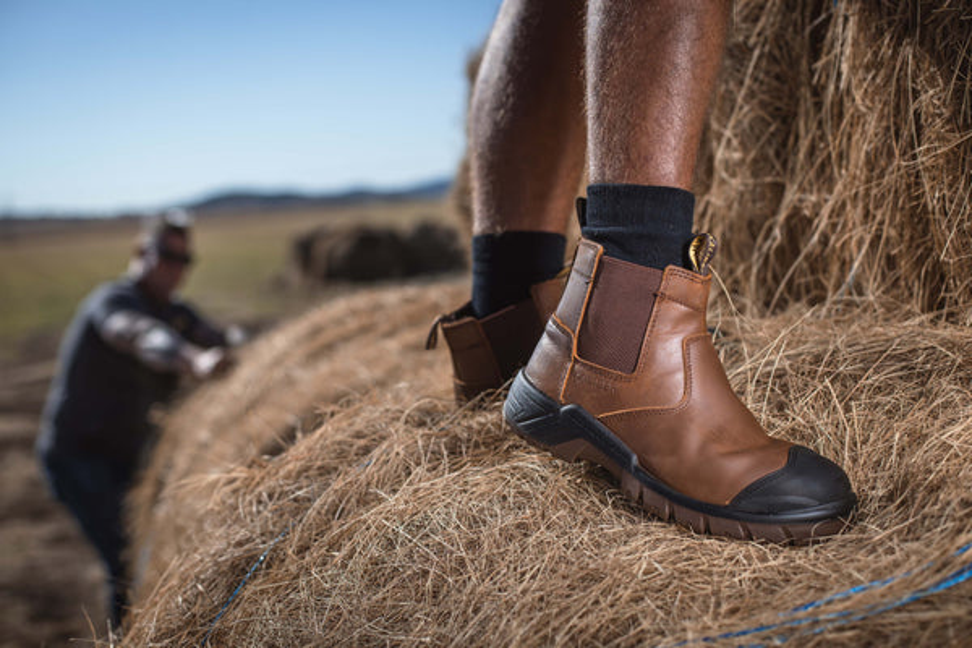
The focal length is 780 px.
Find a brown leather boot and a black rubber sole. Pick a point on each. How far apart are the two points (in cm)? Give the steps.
Brown leather boot: at (666, 407), depth ≈ 69.3 cm
Black rubber sole: at (648, 488), depth ≈ 69.1 cm
Offset in the image plane ≈ 7.3 cm
Depth offset = 69.3 - 69.1 = 0.2 cm
Total distance = √(offset in the image plane² + depth offset²) = √(7.3² + 0.2²) = 7.3 cm
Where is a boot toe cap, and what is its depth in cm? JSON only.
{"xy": [799, 490], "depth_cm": 63.9}
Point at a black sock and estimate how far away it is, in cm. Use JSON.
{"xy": [640, 222], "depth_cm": 69.2}
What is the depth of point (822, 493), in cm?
63.3
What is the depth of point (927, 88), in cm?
87.6
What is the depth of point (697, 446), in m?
0.675
